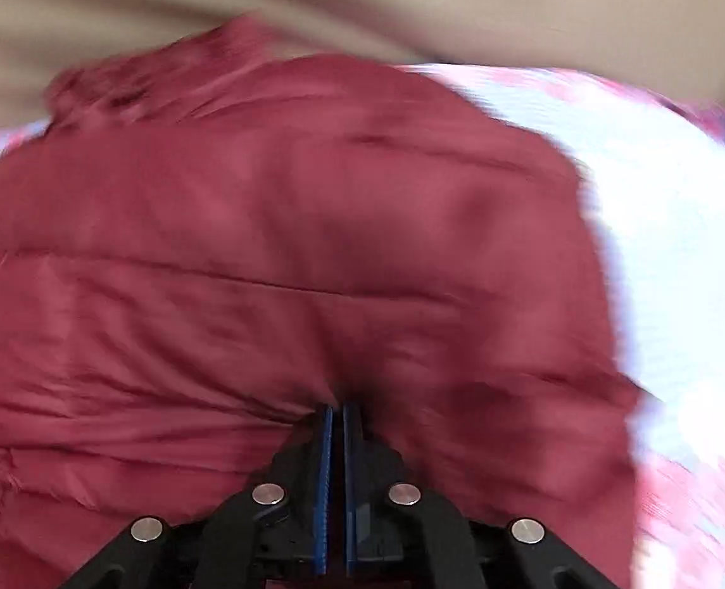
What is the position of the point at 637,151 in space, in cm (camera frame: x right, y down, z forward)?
(22.6, -12.0, 24.8)

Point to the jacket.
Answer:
(249, 276)

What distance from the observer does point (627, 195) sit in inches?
8.83

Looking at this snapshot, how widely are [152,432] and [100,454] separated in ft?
0.09

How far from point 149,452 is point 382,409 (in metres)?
0.09

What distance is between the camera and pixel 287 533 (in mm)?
68

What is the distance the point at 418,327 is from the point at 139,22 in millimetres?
353

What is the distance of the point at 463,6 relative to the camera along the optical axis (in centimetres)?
25.4

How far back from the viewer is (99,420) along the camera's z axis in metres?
0.12

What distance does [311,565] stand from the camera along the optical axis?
62mm

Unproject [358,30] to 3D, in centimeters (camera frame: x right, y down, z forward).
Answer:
(-0.1, -22.7, 28.2)

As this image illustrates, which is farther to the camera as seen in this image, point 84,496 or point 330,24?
point 330,24

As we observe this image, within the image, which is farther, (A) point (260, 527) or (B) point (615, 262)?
(B) point (615, 262)

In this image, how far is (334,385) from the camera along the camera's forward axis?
130 mm

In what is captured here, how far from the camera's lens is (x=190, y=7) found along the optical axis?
0.24 meters

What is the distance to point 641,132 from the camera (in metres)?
0.26

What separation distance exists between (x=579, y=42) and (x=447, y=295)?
0.32m

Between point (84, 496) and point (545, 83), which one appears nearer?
point (84, 496)
